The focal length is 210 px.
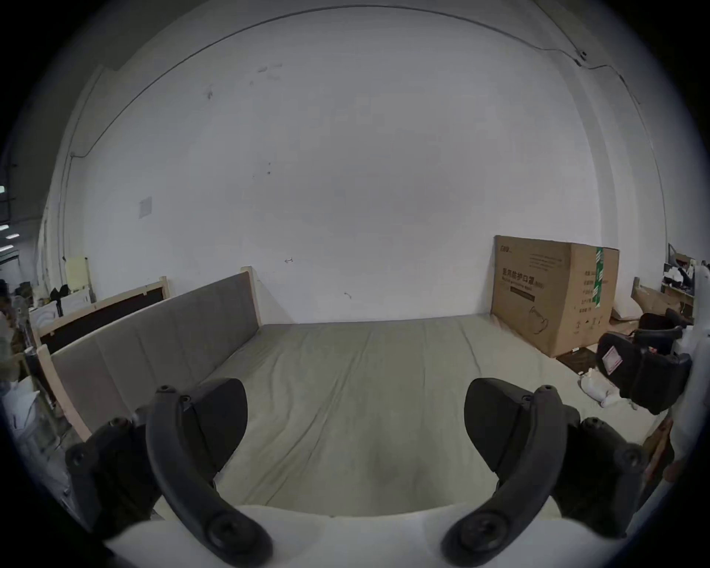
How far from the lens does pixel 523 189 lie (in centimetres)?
99.8

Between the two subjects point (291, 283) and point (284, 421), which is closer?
point (284, 421)

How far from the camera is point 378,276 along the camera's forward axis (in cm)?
118.2

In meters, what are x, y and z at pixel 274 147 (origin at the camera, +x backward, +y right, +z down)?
(-1.021, -0.483, -0.817)

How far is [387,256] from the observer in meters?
1.153

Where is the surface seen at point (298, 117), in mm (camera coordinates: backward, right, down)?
(-971, -342, -1006)

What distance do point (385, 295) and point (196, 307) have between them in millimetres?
963

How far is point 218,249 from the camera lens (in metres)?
1.172

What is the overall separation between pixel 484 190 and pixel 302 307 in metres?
1.323

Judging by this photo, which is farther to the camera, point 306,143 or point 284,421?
point 306,143

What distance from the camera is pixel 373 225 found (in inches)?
44.03

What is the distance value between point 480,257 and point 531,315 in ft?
1.563

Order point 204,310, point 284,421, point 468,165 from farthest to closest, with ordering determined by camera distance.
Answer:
point 468,165
point 204,310
point 284,421

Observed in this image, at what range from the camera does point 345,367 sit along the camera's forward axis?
30.60 inches

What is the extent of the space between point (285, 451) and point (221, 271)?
118.6cm

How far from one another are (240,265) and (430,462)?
1337mm

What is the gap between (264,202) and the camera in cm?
110.3

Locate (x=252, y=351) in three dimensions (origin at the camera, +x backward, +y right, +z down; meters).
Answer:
(-0.914, -0.498, 0.323)

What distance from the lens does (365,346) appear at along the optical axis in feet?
3.077

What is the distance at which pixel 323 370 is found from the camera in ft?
2.512

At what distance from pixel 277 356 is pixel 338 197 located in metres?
0.870

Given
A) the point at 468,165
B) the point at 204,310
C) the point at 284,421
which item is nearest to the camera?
the point at 284,421
